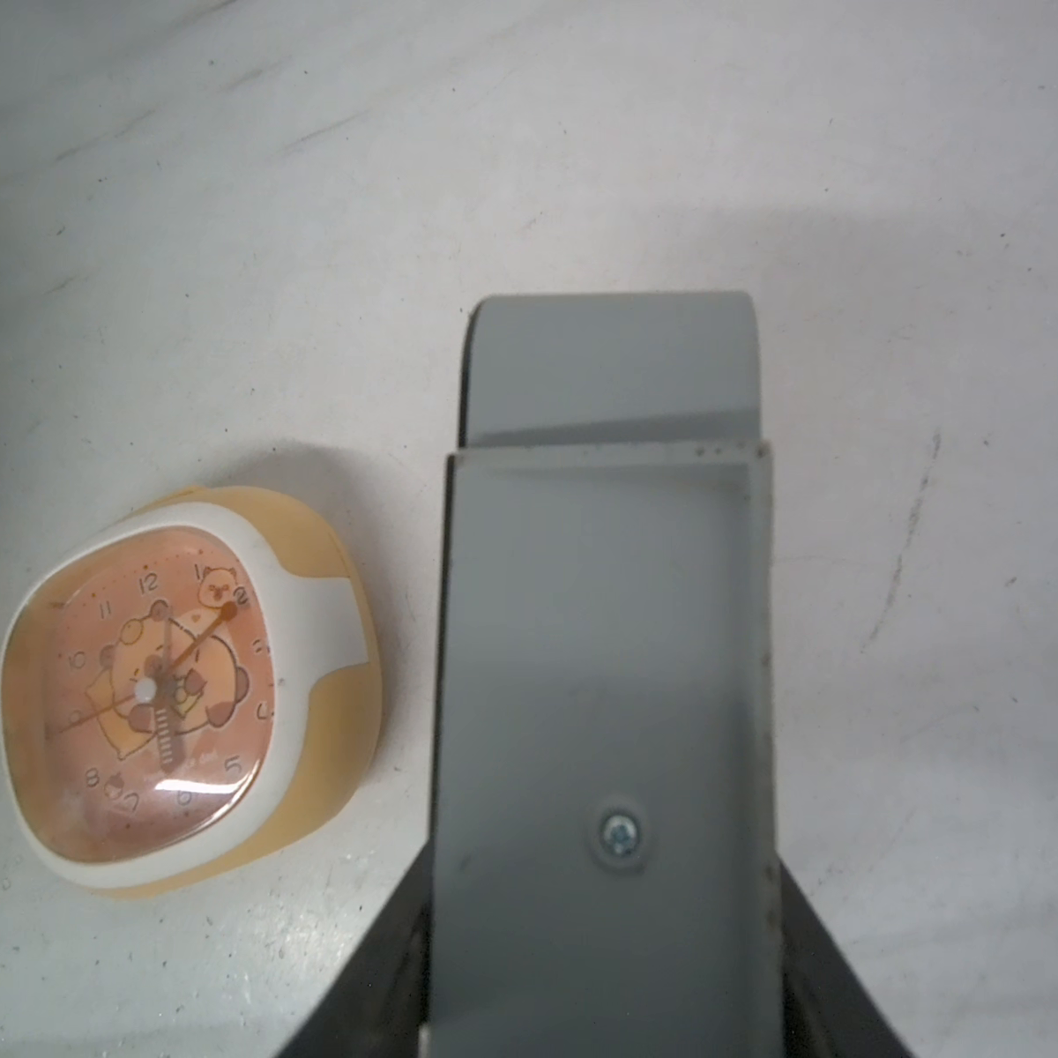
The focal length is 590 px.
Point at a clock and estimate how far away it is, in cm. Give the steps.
Location: (188, 685)
Endpoints: (3, 750), (371, 623)
Span in pixels = √((371 − 3)² + (750 − 623)²) = 389 px
True span ≈ 9.6 cm
Distance = focal length × true span / span in pixels = 590 × 9.6 / 389 = 14.6 cm
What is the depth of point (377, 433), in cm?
19.2
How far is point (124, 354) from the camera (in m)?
0.210
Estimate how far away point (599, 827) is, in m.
0.071
